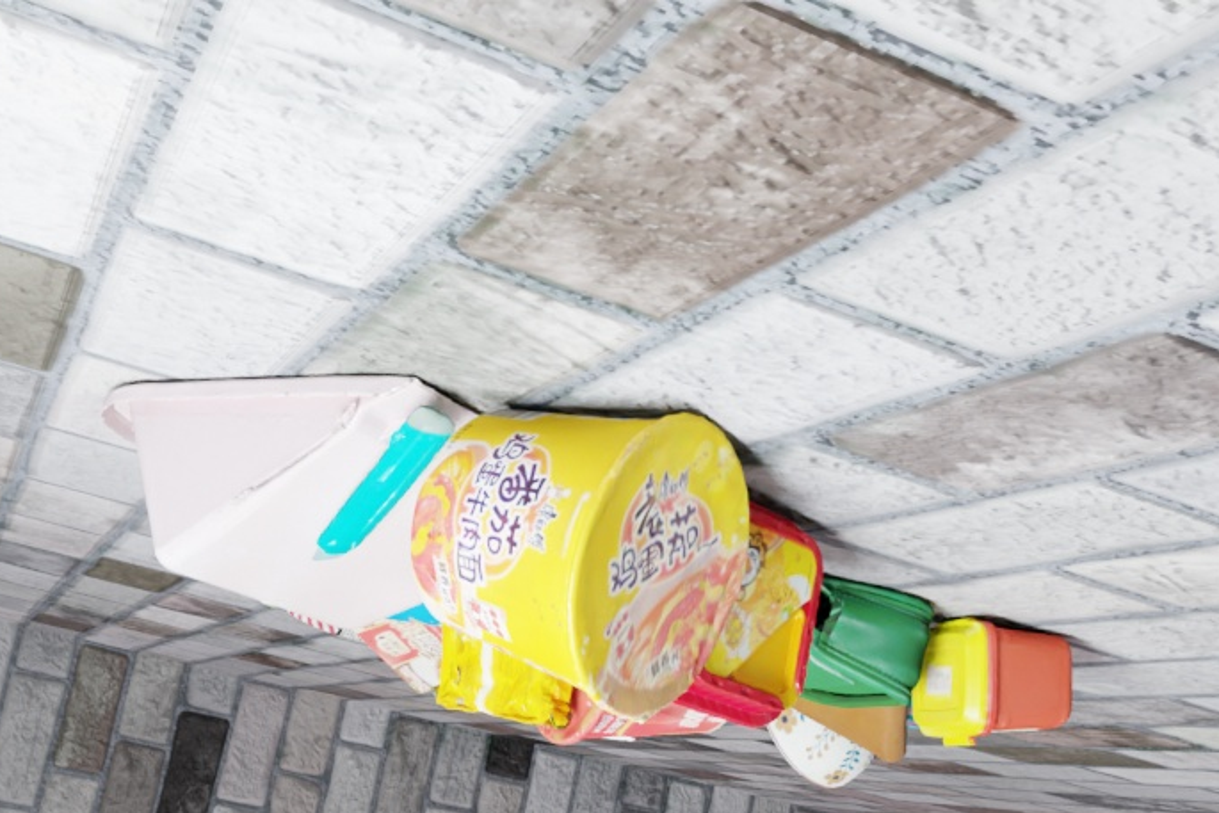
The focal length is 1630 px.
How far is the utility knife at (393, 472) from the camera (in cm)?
82.0
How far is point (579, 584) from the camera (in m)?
0.700
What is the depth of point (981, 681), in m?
1.022
